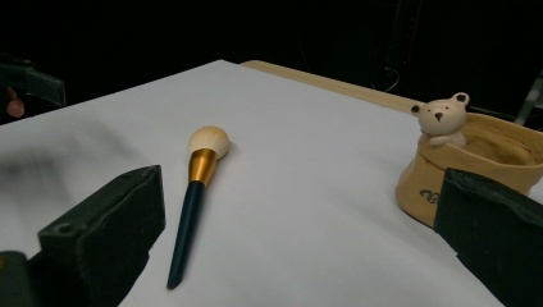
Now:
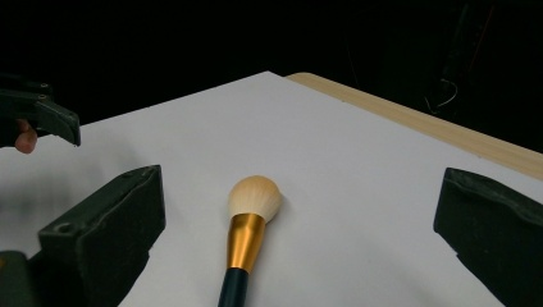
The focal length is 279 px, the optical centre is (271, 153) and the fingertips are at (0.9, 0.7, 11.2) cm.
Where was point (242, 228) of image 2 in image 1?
[199, 157]
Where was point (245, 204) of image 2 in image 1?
[200, 143]
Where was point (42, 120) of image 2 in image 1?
[31, 87]
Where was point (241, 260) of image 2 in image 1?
[198, 175]
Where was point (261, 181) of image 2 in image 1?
[213, 128]
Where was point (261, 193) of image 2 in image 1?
[213, 135]
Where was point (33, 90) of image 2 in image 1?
[20, 64]
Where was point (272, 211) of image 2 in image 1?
[221, 148]
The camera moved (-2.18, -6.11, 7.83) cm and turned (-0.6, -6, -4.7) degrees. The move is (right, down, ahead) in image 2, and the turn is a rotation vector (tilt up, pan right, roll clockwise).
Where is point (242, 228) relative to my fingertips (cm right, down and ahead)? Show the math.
Match in image 1: (199, 157)
Lens distortion: small
Corrected for the turn = (199, 157) rotated by (0.6, 6, 4.7) degrees = (229, 149)
Disparity in y = 149 - 228 = -79 px
Pixels from centre = 149 - 153 = -4 px
Depth = (focal length * move down - pixels from centre * move ahead) / disparity = (279 * (-6.11) - (-4) * 7.83) / (-79) = (-1704.69 - (-31.32)) / (-79) = -1673.37 / (-79) = 21.2 cm
Right of the camera = (x - centre x) * depth / focal length = (242 - 271) * 21.2 / 279 = -2.2 cm
Down from the camera = (y - centre y) * depth / focal length = (228 - 153) * 21.2 / 279 = 5.7 cm
Offset = (right, down, depth) - fingertips = (-2.2, 5.7, 21.2) - (0.9, 0.7, 11.2) = (-3.1, 5.0, 10.0) cm
Between the fingers? no
